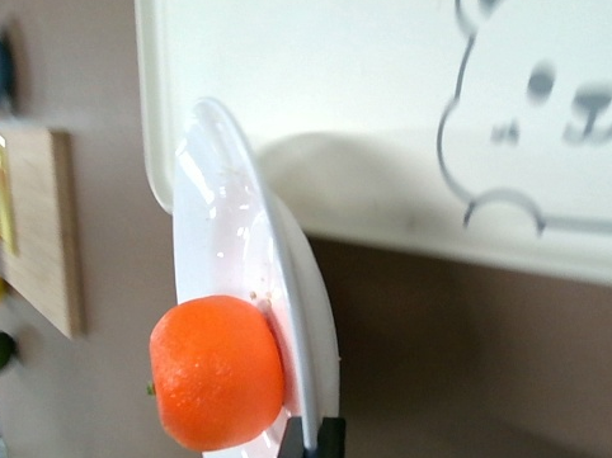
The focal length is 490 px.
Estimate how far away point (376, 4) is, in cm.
20.7
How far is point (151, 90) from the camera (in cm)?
35.2
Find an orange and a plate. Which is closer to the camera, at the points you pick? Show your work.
Orange: pixel (217, 372), depth ≈ 19.2 cm
Plate: pixel (304, 307), depth ≈ 15.9 cm
Compare the depths: 15.9 < 19.2
Closer to the camera: plate
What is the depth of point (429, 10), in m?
0.189
